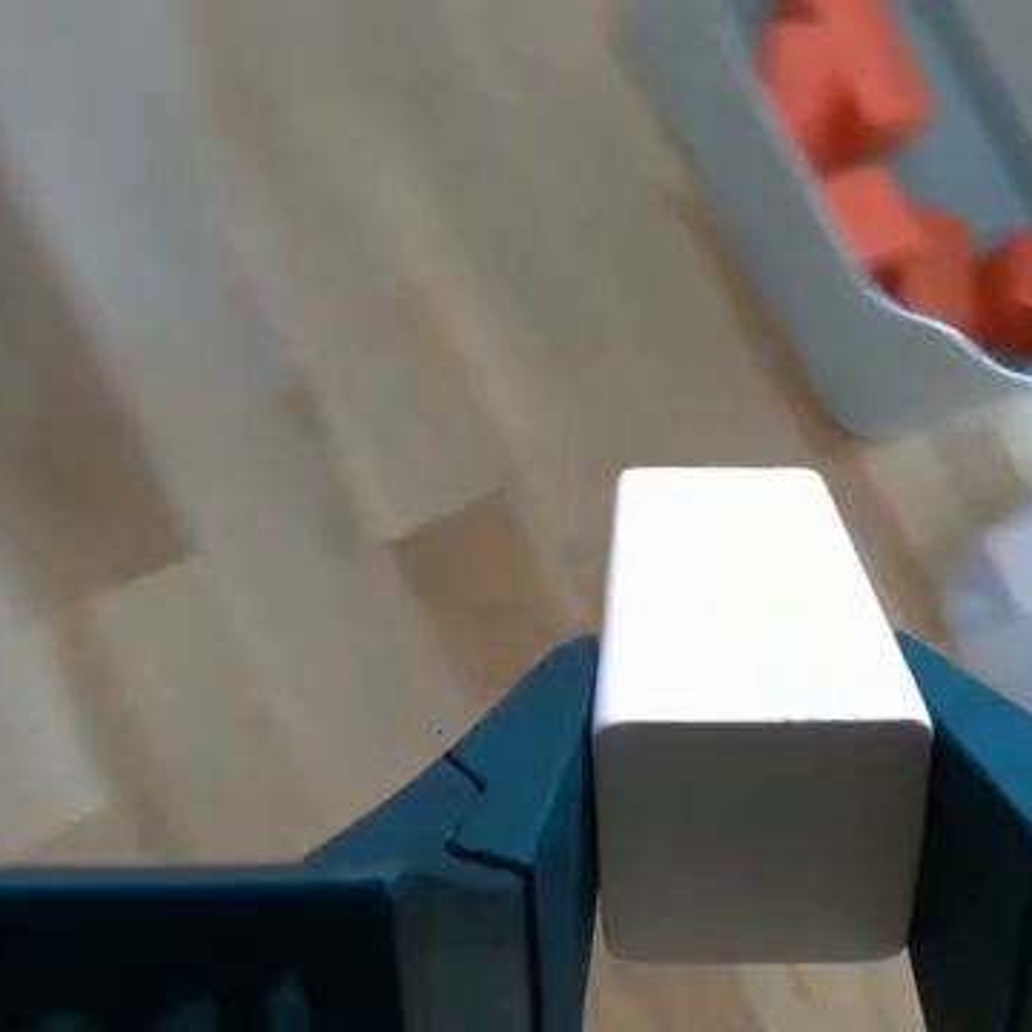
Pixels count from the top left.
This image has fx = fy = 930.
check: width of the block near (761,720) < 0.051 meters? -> yes
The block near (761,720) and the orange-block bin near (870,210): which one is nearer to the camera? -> The block, it seems.
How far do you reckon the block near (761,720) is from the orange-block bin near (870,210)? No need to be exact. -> Around 26 centimeters.
